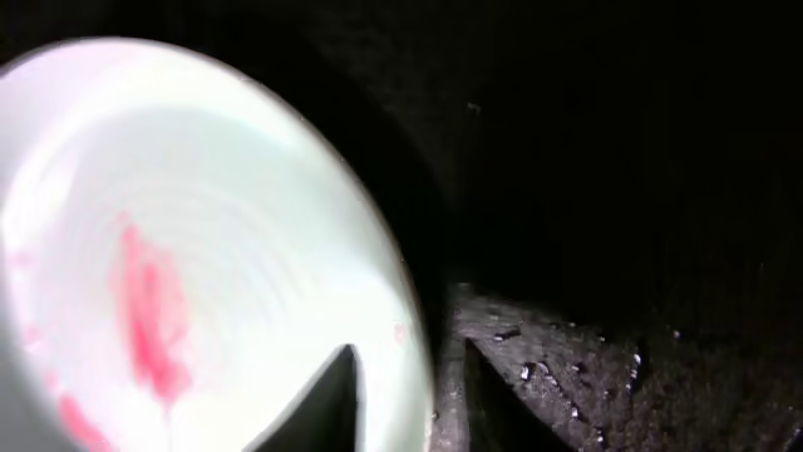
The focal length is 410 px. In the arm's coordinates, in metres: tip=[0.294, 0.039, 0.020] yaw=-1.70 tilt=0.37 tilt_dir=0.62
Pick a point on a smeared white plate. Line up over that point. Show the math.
Smeared white plate: pixel (193, 221)
Going straight down, the gripper lands at: (418, 332)
Error right in the image: about -0.074 m
Error up in the image: about 0.029 m
Image right, in the arm's axes = (cos(yaw), sin(yaw)) = (cos(-1.70), sin(-1.70)) = (-0.129, -0.992)
Image up, in the arm's axes = (-sin(yaw), cos(yaw)) = (0.992, -0.129)
Move = error right * image right + error up * image up = -0.074 * (-0.129, -0.992) + 0.029 * (0.992, -0.129) = (0.038, 0.070) m
New position = tip + move = (0.294, 0.039) + (0.038, 0.070) = (0.332, 0.109) m
Distance to move = sqrt(0.038^2 + 0.070^2) = 0.080 m
Lined up before the move (within 0.02 m)? 0.080 >= 0.02, so no
